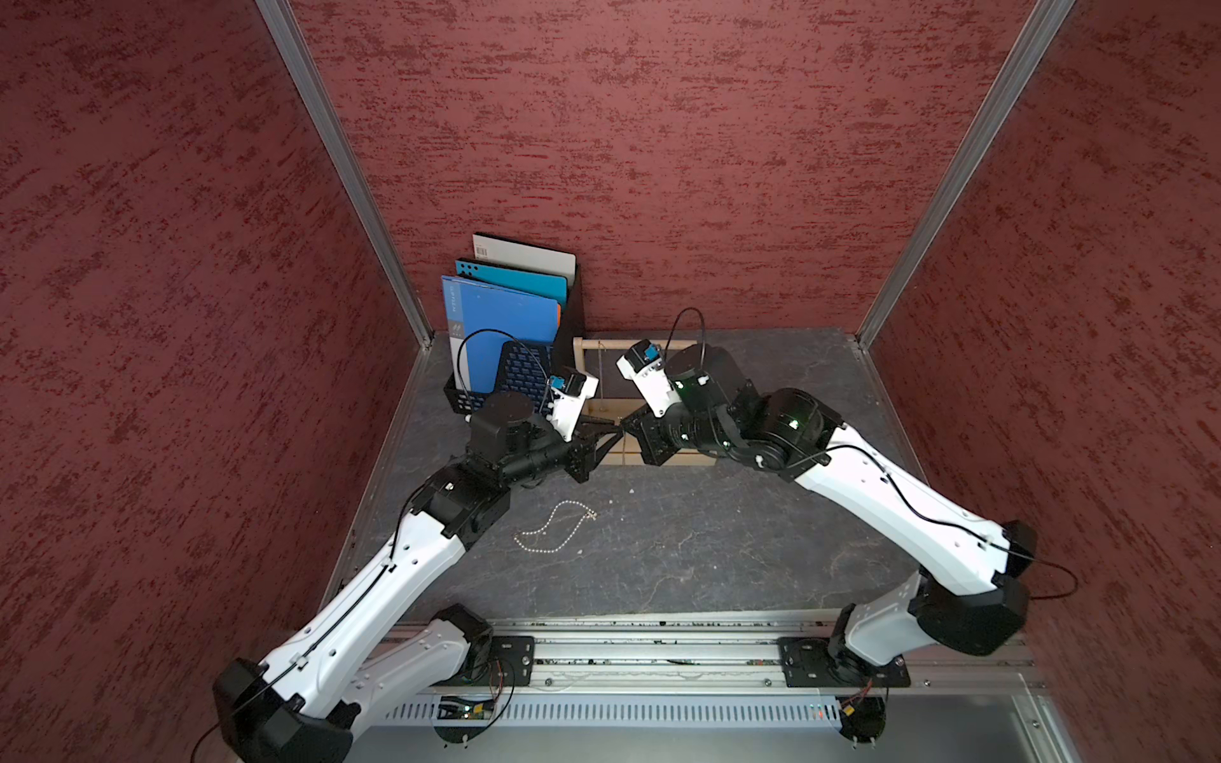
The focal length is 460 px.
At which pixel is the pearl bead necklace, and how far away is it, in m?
(593, 514), 0.913 m
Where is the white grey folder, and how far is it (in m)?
(489, 250), 1.013 m
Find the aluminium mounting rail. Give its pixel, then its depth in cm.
(941, 664), 77.0 cm
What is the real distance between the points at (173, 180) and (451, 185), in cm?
45.0
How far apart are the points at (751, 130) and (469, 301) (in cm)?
63.0
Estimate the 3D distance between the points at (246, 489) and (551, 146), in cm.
76.3
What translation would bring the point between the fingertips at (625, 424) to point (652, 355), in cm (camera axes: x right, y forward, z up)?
3.3, -11.0, 9.4
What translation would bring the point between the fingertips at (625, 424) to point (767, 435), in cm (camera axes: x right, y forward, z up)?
13.5, -22.8, 1.3
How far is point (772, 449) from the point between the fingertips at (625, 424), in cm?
26.6
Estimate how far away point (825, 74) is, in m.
0.787
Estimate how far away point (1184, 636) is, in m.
0.557
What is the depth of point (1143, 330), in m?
0.601
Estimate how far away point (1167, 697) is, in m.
0.576
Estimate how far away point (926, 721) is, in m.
0.724
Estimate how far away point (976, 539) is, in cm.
41.3
